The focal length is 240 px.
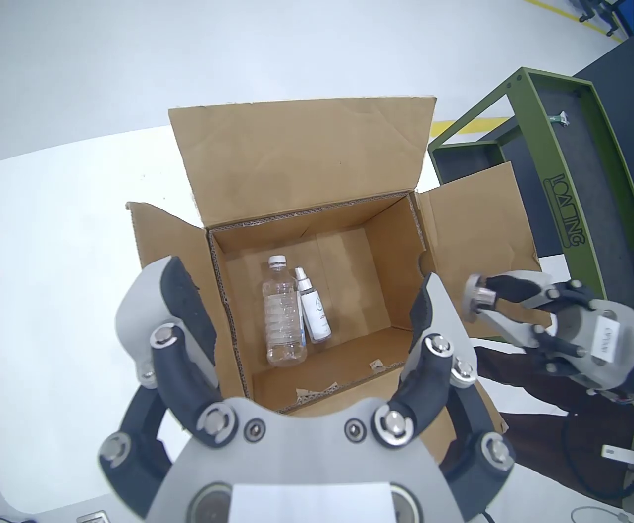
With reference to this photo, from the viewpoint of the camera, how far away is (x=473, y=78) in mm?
1611

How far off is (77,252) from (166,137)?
253 millimetres

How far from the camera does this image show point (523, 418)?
67.5cm

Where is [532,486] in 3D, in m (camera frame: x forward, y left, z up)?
(1.239, -1.369, -1.366)

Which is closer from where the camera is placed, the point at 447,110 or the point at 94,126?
the point at 94,126

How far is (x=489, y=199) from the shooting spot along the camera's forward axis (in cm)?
30.4

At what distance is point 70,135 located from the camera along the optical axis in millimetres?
909

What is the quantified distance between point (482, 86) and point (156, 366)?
243.8 centimetres

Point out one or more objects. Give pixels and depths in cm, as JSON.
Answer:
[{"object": "white spray bottle", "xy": [314, 307], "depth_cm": 41.9}]

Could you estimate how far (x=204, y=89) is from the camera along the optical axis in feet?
3.55

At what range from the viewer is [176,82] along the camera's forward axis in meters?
1.05

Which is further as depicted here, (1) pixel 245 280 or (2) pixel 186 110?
(1) pixel 245 280

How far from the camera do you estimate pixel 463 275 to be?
0.33 m

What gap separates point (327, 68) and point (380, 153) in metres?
1.36

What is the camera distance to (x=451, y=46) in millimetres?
1605

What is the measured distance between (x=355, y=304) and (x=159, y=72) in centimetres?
137.4

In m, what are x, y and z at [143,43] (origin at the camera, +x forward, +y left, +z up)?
(1.031, 0.794, 1.055)

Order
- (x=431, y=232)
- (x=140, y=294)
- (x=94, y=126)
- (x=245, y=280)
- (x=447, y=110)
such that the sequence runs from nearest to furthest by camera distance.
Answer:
(x=140, y=294) < (x=431, y=232) < (x=245, y=280) < (x=94, y=126) < (x=447, y=110)
